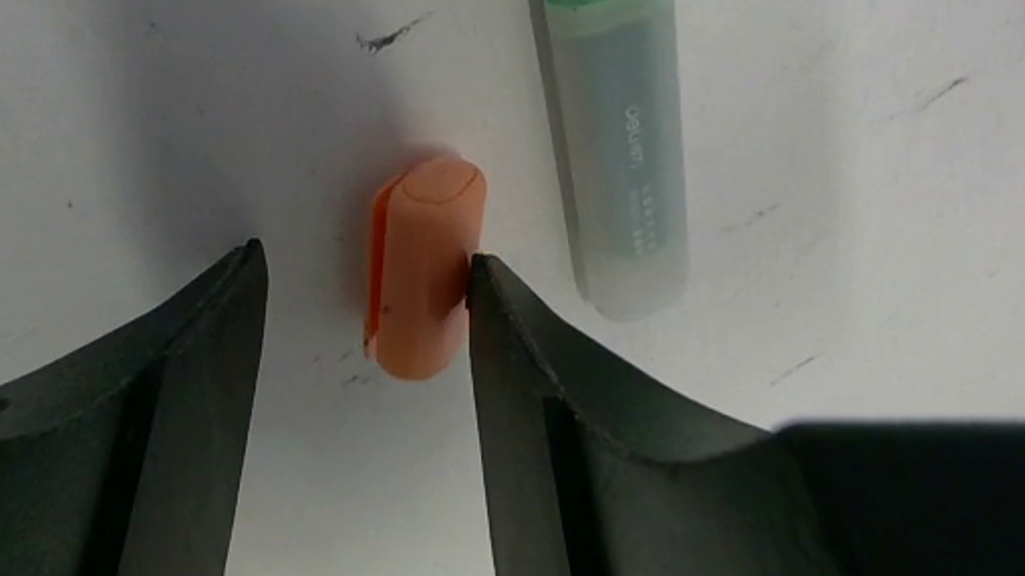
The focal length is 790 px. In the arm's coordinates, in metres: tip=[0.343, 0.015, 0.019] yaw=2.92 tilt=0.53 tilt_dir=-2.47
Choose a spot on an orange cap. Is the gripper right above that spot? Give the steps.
Orange cap: pixel (419, 266)
Going straight down, the gripper lands at: (354, 246)
Gap right in the picture ≈ 0.009 m
Gap up in the picture ≈ 0.002 m
Picture right, in the arm's axes = (cos(yaw), sin(yaw)) = (cos(2.92), sin(2.92)) = (-0.976, 0.220)
Picture up, in the arm's axes = (-sin(yaw), cos(yaw)) = (-0.220, -0.976)
Move = gap right × picture right + gap up × picture up = 0.009 × (-0.976, 0.220) + 0.002 × (-0.220, -0.976) = (-0.009, 0.000) m
Target = tip + move = (0.343, 0.015) + (-0.009, 0.000) = (0.334, 0.015) m
Distance to move = √((-0.009)² + 0.000²) = 0.009 m
Lined up (within 0.02 m)? 0.009 < 0.02, so yes
